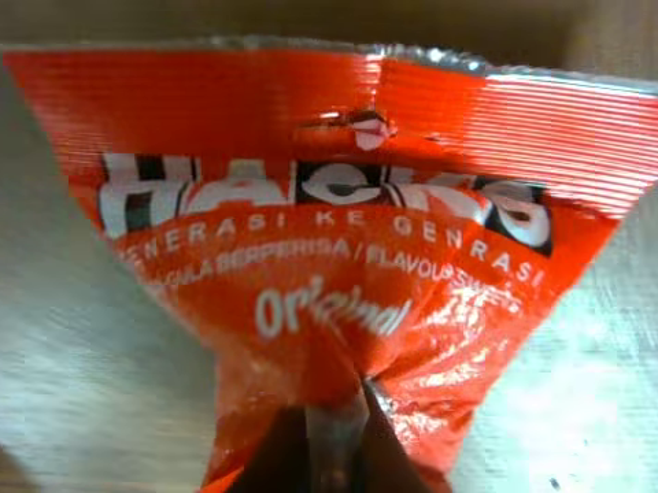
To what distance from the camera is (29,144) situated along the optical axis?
11.4 centimetres

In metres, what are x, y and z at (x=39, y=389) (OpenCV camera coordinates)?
(-0.094, 0.046, 0.143)

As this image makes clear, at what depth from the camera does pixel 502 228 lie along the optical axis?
0.318ft

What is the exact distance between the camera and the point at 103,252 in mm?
123

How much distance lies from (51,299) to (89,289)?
0.01 m

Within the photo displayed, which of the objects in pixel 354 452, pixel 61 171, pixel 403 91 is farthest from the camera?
pixel 61 171

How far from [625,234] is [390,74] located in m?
0.07

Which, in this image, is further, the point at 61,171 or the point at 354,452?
the point at 61,171

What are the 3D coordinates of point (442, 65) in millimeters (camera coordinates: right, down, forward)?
(24, -38, 92)

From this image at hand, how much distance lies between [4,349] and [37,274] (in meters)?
0.03

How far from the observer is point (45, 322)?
133 mm

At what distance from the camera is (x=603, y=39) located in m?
0.09

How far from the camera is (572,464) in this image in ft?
0.44

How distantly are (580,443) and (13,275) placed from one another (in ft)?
0.57

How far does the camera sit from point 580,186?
0.10 meters

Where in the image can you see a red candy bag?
[346,233]

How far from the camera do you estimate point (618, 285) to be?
4.48 inches

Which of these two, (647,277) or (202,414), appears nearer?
(647,277)
